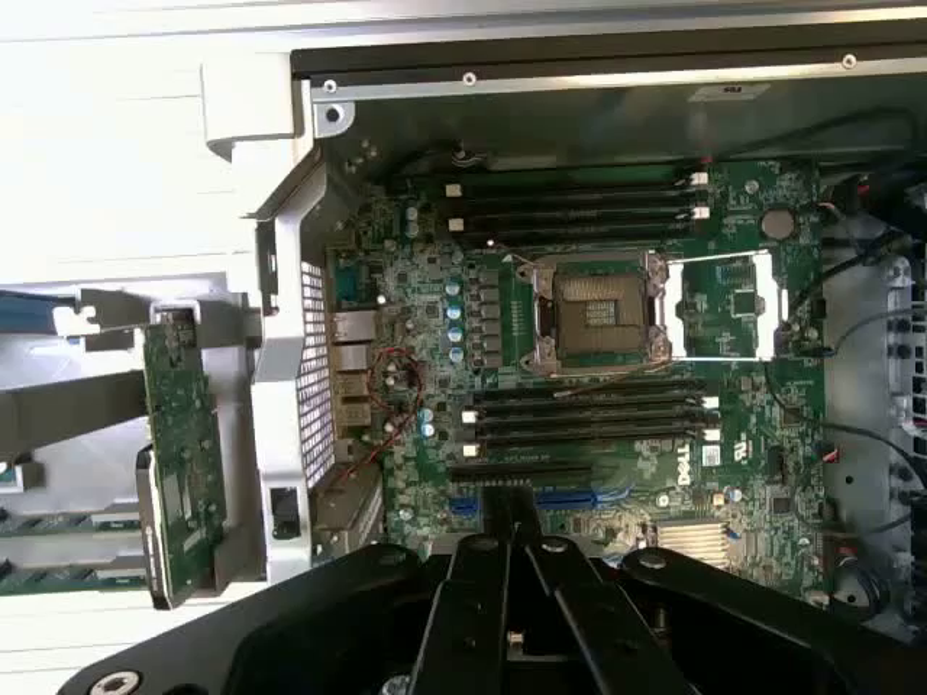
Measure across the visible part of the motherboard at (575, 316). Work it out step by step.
True size ≈ 23.0 cm
Edges: (570, 170), (583, 535)
Size in the image = √((583 − 570)² + (535 − 170)²) = 365 px
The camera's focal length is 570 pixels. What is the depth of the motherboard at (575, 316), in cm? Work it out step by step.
Distance from the camera = focal length × true size / size in the image = 570 × 23.0 / 365 = 35.9 cm
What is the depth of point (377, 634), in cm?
9.8
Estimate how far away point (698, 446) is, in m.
0.360
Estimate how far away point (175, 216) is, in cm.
37.6
